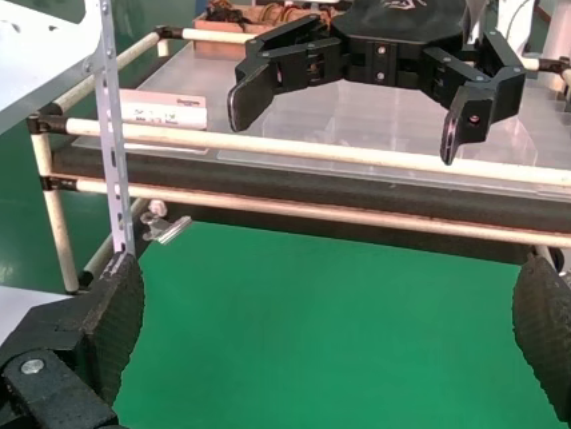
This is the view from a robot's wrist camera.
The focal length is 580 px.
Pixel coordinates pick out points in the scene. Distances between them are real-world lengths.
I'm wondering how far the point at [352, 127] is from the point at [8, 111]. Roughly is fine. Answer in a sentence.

The point at [8, 111] and the point at [352, 127] are 78 centimeters apart.

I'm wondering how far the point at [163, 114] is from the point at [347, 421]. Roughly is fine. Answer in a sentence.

The point at [347, 421] and the point at [163, 114] are 71 centimeters apart.

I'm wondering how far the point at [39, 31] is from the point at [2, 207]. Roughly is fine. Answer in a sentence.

The point at [2, 207] and the point at [39, 31] are 193 centimeters apart.

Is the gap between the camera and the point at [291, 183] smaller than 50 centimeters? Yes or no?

No.

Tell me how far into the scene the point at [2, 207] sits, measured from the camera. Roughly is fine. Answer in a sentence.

The range from the camera to the point at [2, 207] is 238 centimeters.

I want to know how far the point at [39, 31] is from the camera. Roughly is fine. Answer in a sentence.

Seen from the camera, the point at [39, 31] lies at a depth of 67 centimeters.

